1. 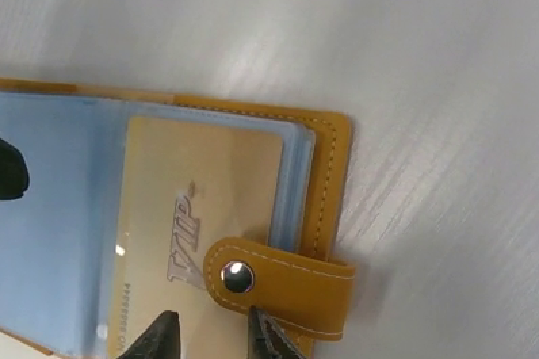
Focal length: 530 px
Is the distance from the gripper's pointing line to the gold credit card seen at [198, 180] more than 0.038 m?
Nope.

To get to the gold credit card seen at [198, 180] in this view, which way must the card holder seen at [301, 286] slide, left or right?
Left.

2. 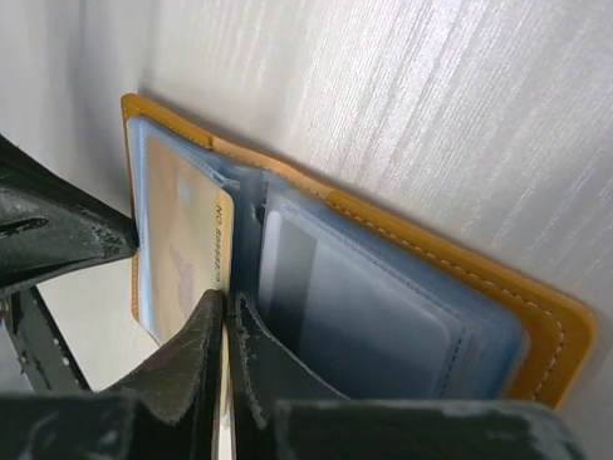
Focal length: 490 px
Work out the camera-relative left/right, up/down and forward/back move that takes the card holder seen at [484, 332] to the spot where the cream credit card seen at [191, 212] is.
0.057 m to the left, 0.023 m up, 0.064 m forward.

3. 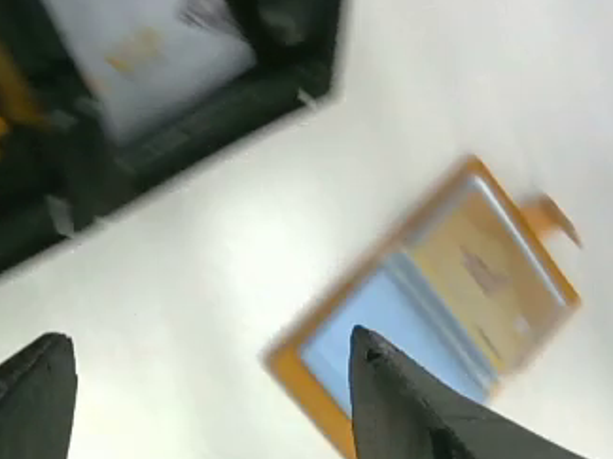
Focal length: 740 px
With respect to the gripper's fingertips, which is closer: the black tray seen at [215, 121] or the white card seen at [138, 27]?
The black tray.

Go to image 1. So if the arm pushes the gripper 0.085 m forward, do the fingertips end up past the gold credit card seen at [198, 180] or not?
Yep.

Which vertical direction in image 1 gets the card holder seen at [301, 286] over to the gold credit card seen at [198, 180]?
Up.

